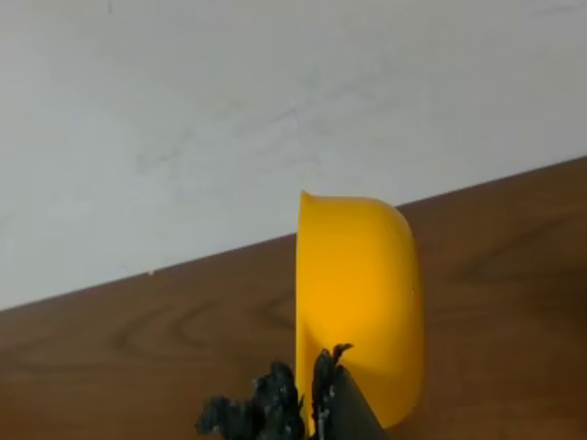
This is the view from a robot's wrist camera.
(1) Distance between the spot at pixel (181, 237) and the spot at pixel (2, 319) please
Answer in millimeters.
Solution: Around 351 millimetres, point to point.
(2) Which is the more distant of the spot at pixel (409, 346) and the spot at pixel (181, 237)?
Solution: The farther one is the spot at pixel (181, 237).
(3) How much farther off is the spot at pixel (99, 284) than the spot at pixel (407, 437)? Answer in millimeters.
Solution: Depth difference is 353 millimetres.
